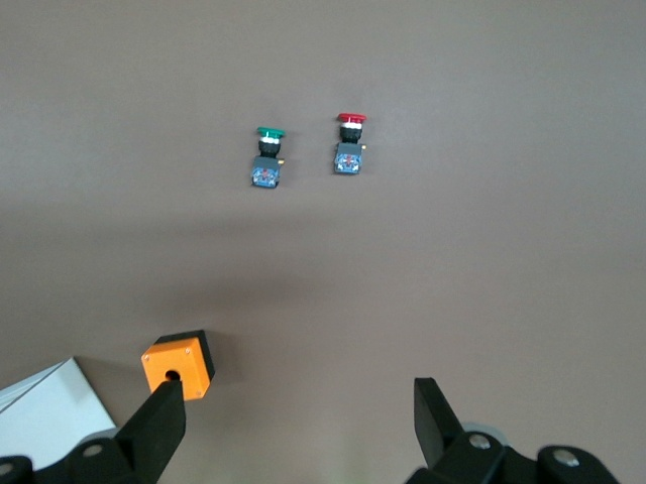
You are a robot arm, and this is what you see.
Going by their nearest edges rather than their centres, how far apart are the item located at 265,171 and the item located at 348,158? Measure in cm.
About 6.8 centimeters
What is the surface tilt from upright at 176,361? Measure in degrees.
About 89°
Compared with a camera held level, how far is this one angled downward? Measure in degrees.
About 79°
